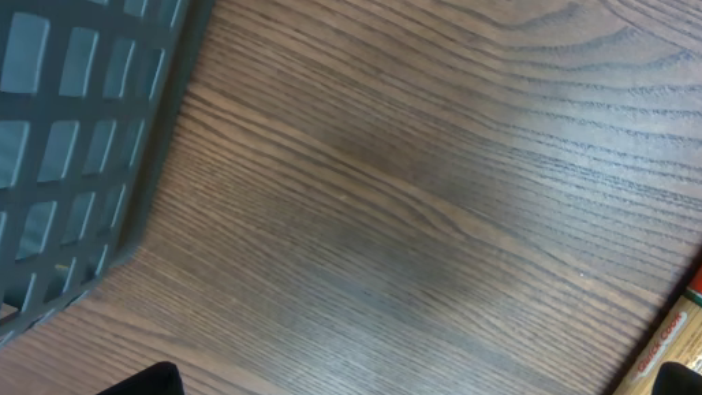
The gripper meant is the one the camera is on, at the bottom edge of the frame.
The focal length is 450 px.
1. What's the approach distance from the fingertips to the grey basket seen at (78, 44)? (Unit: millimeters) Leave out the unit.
105
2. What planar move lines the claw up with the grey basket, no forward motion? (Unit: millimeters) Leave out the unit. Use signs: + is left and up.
122, 63
